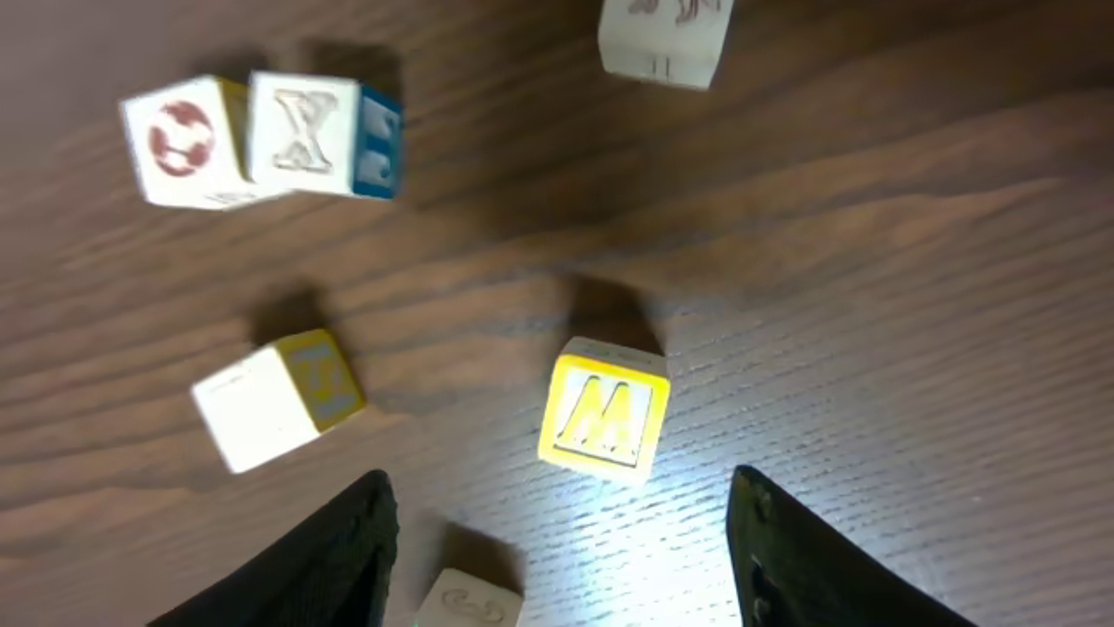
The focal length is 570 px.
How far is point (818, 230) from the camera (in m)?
0.161
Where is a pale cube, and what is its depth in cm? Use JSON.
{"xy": [183, 121], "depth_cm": 15.4}
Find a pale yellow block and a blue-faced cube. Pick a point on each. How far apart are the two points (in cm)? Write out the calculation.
Pale yellow block: at (610, 385), depth ≈ 14.5 cm
Blue-faced cube: at (326, 122), depth ≈ 14.8 cm
Difference across the image ≈ 10.1 cm
Depth difference = 14.8 − 14.5 = 0.3 cm
Distance = √(difference across the image² + depth difference²) = √(10.1² + 0.3²) = 10.1 cm
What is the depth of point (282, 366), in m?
0.159
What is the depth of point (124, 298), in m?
0.197
